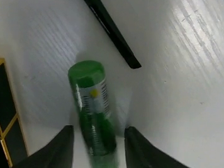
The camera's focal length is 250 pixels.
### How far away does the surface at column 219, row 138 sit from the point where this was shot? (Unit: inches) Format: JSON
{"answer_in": 5.8}

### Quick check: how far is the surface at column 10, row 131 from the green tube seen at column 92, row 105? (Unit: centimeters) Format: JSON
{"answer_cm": 5.5}

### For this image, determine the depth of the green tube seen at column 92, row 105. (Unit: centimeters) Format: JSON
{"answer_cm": 12.1}

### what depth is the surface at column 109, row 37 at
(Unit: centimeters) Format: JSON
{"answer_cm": 12.1}

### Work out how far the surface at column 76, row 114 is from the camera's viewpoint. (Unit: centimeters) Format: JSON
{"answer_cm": 14.6}

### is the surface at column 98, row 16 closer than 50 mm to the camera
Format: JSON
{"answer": false}

